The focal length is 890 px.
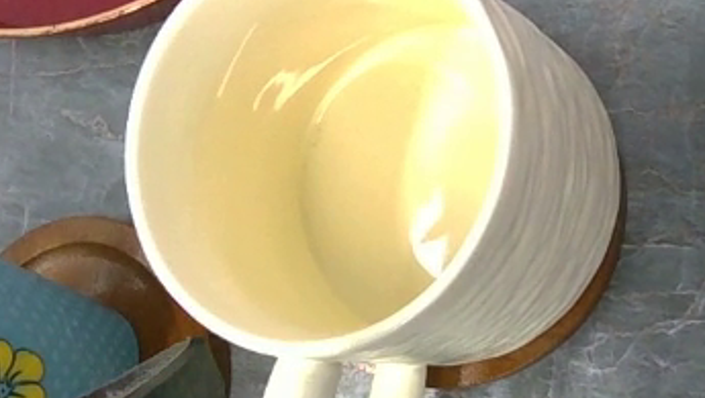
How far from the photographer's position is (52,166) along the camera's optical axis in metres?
0.342

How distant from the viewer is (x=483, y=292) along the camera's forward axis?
0.179 m

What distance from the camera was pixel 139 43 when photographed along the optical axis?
0.334 meters

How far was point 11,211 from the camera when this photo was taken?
347 mm

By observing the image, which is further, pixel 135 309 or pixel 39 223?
pixel 39 223

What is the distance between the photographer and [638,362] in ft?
0.784

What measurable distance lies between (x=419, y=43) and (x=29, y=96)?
0.553 feet

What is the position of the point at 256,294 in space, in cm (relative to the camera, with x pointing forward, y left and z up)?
(21.4, 2.2, -2.3)

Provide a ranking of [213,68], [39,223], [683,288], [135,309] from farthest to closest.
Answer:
[39,223]
[135,309]
[683,288]
[213,68]

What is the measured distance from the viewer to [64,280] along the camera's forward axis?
1.041ft

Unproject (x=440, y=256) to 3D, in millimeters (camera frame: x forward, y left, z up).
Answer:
(254, -26, -17)

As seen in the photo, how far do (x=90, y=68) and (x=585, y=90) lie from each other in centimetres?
19.7

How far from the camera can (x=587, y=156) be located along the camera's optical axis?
20.5 centimetres

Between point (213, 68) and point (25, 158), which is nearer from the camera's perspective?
point (213, 68)

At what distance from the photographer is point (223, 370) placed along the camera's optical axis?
293 mm

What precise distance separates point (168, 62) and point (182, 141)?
19 millimetres

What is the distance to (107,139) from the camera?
33.3cm

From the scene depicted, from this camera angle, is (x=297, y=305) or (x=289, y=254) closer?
(x=297, y=305)

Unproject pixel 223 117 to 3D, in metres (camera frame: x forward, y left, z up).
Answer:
(0.226, 0.031, 0.020)

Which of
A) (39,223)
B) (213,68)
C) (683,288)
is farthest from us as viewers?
(39,223)

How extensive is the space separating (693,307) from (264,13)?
0.137 metres

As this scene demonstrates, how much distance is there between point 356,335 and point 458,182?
3.50 inches

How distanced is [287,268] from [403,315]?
0.082 metres
